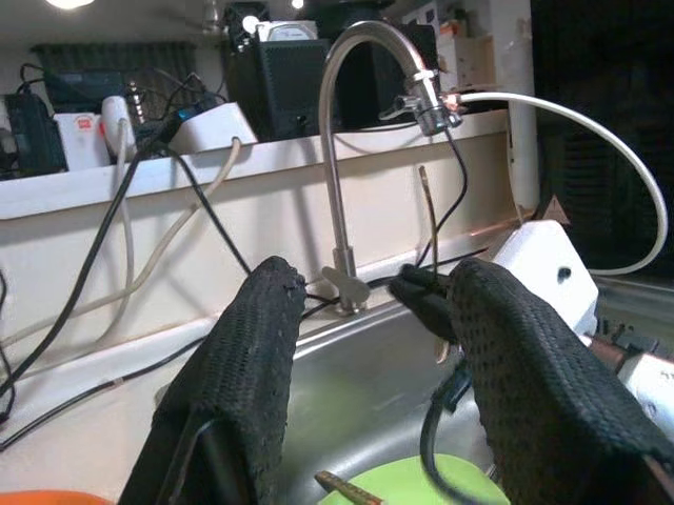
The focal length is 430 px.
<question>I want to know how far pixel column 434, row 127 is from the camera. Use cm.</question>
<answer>37.1</answer>
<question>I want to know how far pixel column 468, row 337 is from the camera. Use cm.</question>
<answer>9.0</answer>
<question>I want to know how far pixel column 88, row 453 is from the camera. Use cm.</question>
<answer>37.6</answer>
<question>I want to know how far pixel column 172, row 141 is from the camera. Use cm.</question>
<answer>49.7</answer>
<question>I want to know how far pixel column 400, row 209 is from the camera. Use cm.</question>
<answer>68.4</answer>
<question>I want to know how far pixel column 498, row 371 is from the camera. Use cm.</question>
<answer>7.4</answer>
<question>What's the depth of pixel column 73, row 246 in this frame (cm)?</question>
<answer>46.1</answer>
